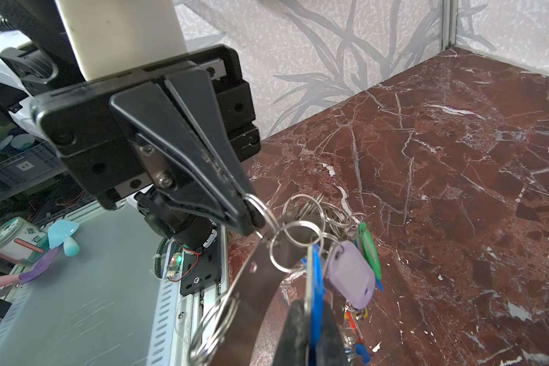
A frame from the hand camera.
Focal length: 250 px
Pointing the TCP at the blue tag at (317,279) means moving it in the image up.
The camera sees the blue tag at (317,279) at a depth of 9cm.
